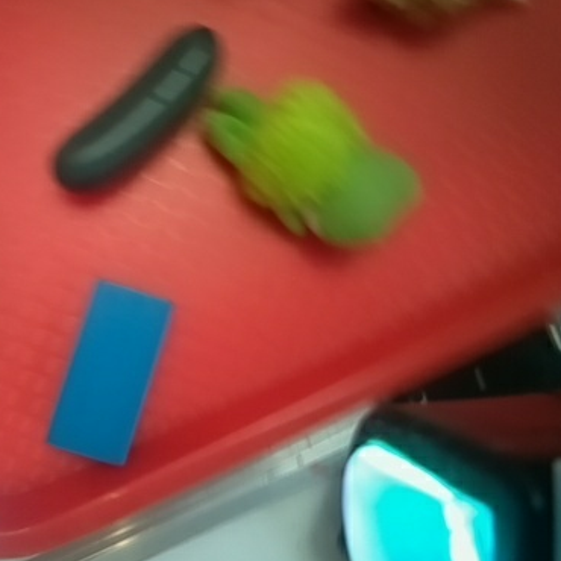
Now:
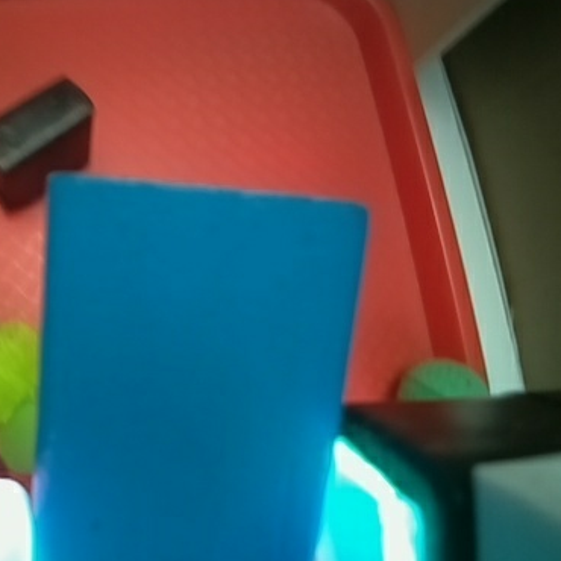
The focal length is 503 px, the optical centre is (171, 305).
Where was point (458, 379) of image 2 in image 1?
out of view
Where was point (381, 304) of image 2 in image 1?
out of view
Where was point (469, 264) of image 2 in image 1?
out of view
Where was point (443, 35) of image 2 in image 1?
out of view
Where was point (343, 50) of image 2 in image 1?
out of view
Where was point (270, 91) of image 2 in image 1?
out of view
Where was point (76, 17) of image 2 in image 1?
out of view
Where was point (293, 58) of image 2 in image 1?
out of view
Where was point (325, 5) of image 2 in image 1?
out of view
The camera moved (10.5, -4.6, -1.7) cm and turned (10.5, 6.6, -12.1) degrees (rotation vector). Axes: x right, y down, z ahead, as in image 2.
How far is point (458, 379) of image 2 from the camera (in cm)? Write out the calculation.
In image 1: out of view, so can't triangulate
Estimated depth ≈ 23.7 cm
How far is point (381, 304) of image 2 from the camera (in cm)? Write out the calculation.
In image 1: out of view, so can't triangulate
Estimated depth ≈ 27.2 cm
